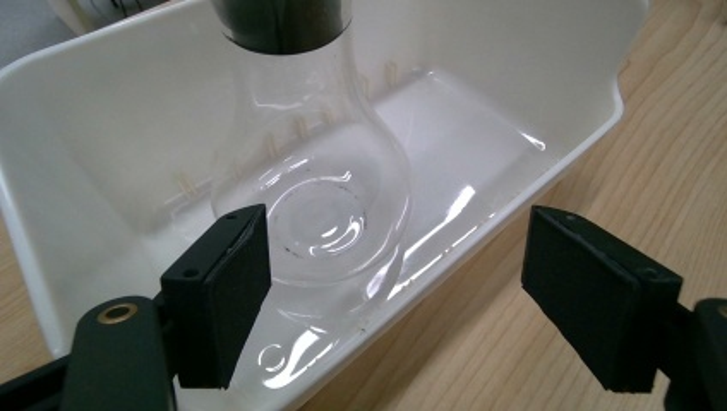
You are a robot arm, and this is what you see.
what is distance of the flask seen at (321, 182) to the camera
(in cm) 21.0 cm
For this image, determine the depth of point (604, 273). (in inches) 2.8 in
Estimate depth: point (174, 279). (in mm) 65 mm
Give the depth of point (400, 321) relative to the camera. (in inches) 6.6 in
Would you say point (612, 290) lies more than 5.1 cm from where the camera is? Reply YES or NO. YES
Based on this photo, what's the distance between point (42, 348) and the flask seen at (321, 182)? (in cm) 14.9 cm
